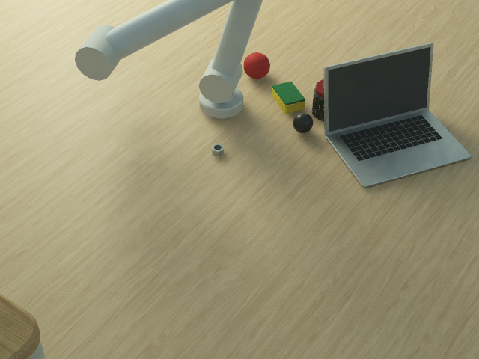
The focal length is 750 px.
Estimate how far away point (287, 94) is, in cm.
218.6
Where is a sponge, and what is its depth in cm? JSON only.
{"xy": [288, 97], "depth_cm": 217.6}
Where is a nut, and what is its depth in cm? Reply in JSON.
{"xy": [217, 149], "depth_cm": 203.6}
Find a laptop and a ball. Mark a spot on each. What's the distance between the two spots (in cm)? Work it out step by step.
Laptop: pixel (386, 117), depth ≈ 214.3 cm
Ball: pixel (302, 123), depth ≈ 207.9 cm
Offset across the image ≈ 24.4 cm
Depth offset = 214.3 - 207.9 = 6.4 cm
Straight-line distance = sqrt(offset across the image^2 + depth offset^2) = sqrt(24.4^2 + 6.4^2) = 25.2 cm
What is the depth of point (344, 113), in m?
2.081
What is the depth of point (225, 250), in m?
1.796
